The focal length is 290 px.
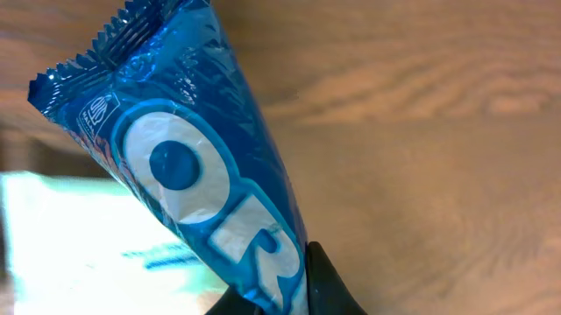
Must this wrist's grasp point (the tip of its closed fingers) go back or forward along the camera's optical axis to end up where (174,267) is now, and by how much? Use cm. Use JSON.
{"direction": "forward", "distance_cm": 7.5}

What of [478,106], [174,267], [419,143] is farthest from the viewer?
[478,106]

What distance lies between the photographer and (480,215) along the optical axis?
0.954 feet

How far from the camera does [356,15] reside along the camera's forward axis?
21.6 centimetres

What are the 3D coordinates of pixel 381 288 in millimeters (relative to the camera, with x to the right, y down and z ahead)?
(85, 112, 242)

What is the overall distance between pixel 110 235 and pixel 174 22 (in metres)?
0.137

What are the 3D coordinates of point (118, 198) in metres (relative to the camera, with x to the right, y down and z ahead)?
(-0.091, 0.023, 0.158)

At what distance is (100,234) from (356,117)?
7.31 inches

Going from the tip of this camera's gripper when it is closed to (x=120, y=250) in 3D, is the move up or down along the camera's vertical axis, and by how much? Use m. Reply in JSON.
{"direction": "down", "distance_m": 0.019}

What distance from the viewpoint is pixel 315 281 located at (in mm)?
66

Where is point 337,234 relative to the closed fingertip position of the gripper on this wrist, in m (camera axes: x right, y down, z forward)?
(0.043, 0.025, 0.124)

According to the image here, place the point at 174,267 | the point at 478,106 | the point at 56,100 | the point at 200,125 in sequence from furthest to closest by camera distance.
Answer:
the point at 478,106 → the point at 174,267 → the point at 56,100 → the point at 200,125

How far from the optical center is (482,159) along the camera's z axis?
0.287 metres

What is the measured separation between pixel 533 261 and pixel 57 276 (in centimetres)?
46.3

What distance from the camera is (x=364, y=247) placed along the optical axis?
231mm

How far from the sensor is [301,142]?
203 millimetres

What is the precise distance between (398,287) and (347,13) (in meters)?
0.232

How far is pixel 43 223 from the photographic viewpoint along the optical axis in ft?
0.479

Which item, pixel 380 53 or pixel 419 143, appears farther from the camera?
pixel 419 143

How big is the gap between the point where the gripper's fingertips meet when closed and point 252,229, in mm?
41

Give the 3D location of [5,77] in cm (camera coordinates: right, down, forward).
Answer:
(-13.4, -3.9, 13.7)

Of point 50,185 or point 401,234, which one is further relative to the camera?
point 401,234

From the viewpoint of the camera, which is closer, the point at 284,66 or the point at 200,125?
the point at 200,125

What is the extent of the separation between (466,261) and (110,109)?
1.104ft

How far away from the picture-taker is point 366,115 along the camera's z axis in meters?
0.225

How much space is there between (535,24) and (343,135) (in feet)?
0.934

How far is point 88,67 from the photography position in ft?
0.273
